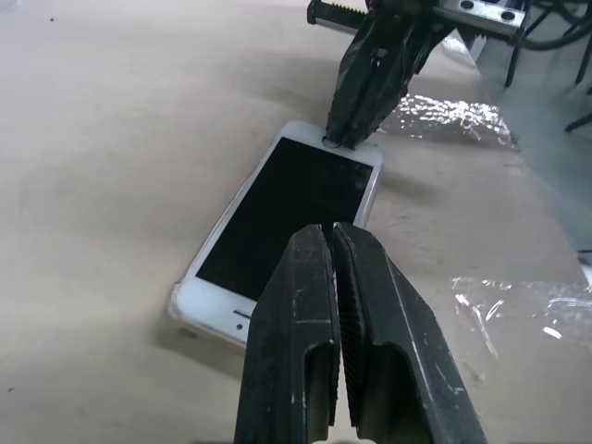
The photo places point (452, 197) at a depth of 0.19 meters.
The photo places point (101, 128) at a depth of 0.18 meters.
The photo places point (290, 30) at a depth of 0.27 meters.
